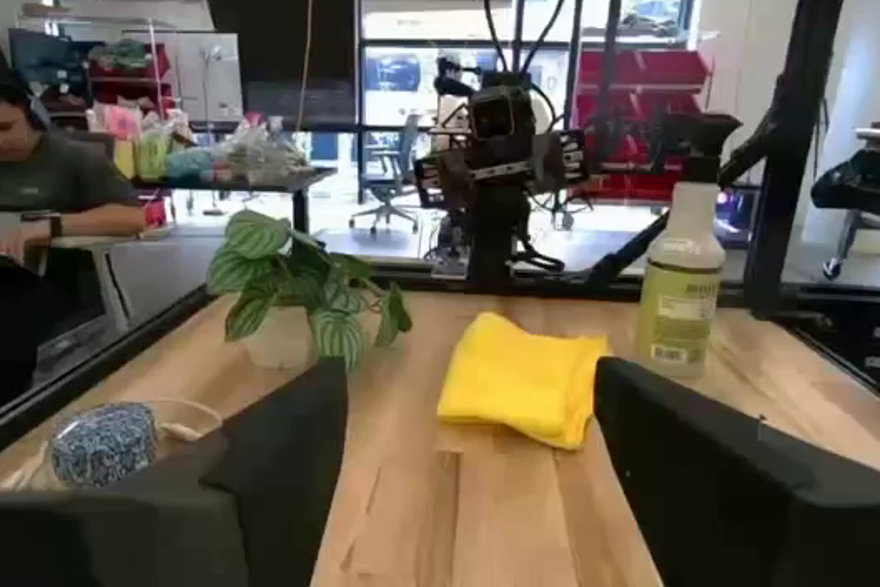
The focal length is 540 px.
Distance from the end of the fingers to the yellow cloth at pixel (518, 384), please. Give it in meters. -> approx. 0.346 metres
left or right for the bottle at pixel (684, 255) -> right
What is the depth value of the bottle at pixel (684, 255) (meters)? -> approx. 0.457 metres
